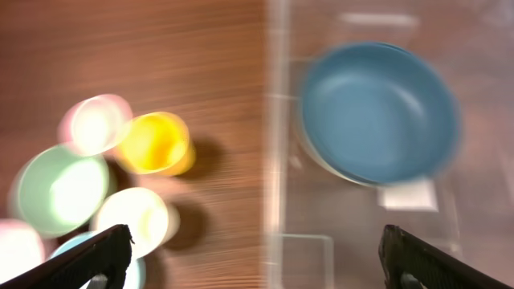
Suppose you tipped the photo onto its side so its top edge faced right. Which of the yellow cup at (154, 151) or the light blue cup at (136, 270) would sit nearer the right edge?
the yellow cup
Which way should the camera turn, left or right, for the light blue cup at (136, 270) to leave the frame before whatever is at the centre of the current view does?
right
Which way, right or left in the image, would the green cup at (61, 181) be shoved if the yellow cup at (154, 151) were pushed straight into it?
left
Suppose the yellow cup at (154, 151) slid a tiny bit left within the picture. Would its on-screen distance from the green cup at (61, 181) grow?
no
